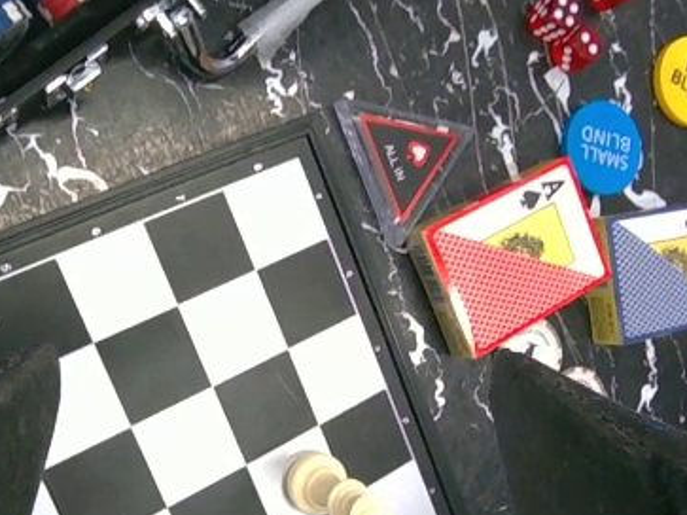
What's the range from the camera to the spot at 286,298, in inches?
12.1
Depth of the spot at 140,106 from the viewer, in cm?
30.6
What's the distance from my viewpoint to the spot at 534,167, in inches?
14.6
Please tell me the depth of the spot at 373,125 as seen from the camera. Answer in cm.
34.2
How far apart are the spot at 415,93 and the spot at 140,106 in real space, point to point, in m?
0.132
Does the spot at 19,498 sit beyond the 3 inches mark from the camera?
yes
